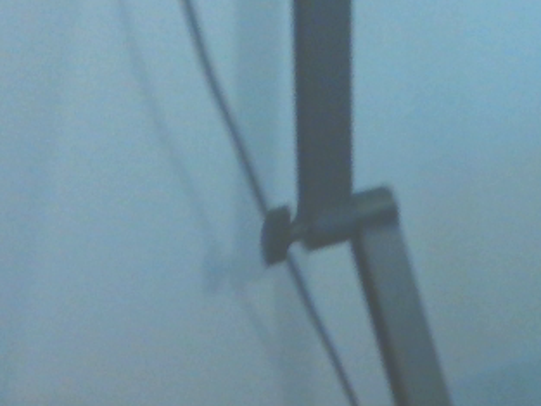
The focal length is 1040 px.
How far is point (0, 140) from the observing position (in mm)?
646

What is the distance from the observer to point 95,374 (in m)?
0.76

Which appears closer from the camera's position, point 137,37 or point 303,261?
point 137,37

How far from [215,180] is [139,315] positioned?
0.12 metres

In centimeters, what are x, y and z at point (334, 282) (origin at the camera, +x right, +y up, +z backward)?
(4.8, -6.1, -79.3)

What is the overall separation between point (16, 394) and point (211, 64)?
0.882ft

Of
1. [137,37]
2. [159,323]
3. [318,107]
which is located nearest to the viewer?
[318,107]

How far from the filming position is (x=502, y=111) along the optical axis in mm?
798

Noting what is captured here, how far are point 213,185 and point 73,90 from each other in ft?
0.40

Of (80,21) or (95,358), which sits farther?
(95,358)

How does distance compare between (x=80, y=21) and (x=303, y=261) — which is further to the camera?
(x=303, y=261)

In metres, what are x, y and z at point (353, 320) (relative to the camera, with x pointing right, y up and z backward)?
(0.065, -0.093, -0.822)

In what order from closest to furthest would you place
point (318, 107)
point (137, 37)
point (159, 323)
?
1. point (318, 107)
2. point (137, 37)
3. point (159, 323)

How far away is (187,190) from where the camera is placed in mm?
714

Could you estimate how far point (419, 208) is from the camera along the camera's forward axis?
2.680 ft

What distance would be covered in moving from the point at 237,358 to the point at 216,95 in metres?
0.23

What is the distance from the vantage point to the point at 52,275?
2.306 feet

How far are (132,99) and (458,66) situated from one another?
243mm

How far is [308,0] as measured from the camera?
524mm

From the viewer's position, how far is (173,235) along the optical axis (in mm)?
727

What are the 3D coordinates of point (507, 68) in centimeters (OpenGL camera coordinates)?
(17.6, 10.1, -77.7)

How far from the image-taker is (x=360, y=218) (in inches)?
23.51

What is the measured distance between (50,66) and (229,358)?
28.0 centimetres
